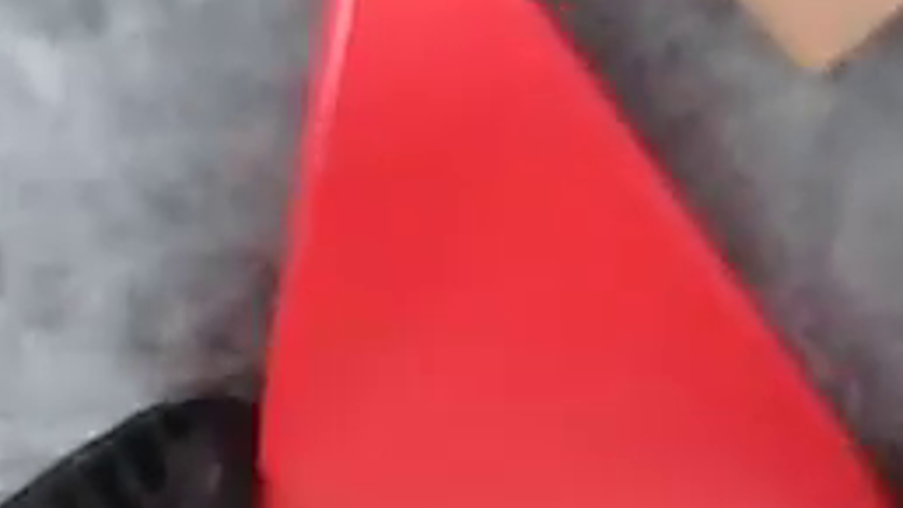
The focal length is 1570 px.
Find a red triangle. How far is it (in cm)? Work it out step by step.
Position in the image: (568, 492)
Endpoints: (271, 377), (863, 464)
Size in the image = sqrt((863 - 271)^2 + (464 - 377)^2) = 598 px
Actual size ≈ 4.2 cm
Depth = focal length * actual size / size in the image = 1570 * 4.2 / 598 = 11.0 cm
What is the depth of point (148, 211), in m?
0.110
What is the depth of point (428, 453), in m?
0.110
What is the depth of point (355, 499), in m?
0.111
